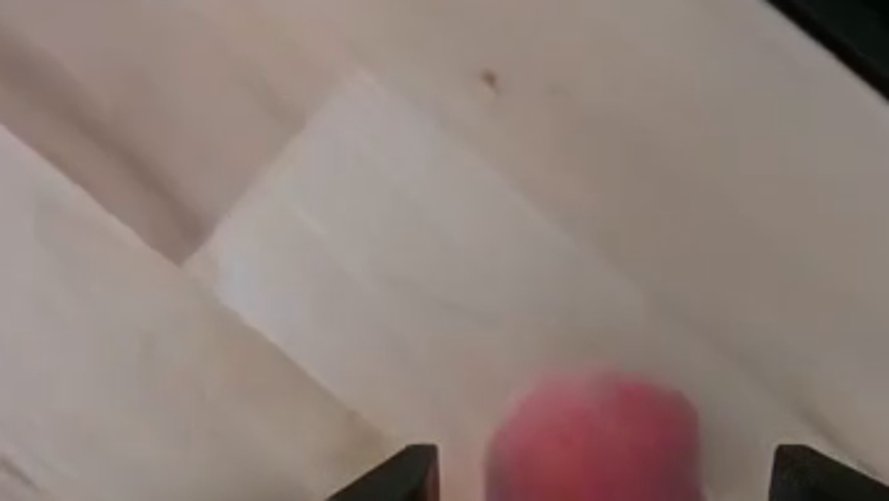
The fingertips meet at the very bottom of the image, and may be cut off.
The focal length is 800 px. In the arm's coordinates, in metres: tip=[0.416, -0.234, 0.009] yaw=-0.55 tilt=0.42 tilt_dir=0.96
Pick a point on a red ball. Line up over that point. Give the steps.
Red ball: pixel (595, 448)
Spot straight below the gripper: (611, 478)
Gap right in the picture ≈ -0.002 m
Gap up in the picture ≈ 0.005 m
Picture right, in the arm's axes = (cos(yaw), sin(yaw)) = (cos(-0.55), sin(-0.55)) = (0.853, -0.523)
Picture up, in the arm's axes = (-sin(yaw), cos(yaw)) = (0.523, 0.853)
Move = gap right × picture right + gap up × picture up = -0.002 × (0.853, -0.523) + 0.005 × (0.523, 0.853) = (0.001, 0.005) m
New position = tip + move = (0.416, -0.234) + (0.001, 0.005) = (0.417, -0.229) m
Distance to move = √(0.001² + 0.005²) = 0.005 m
Already lined up (within 0.02 m)? 0.005 < 0.02, so yes
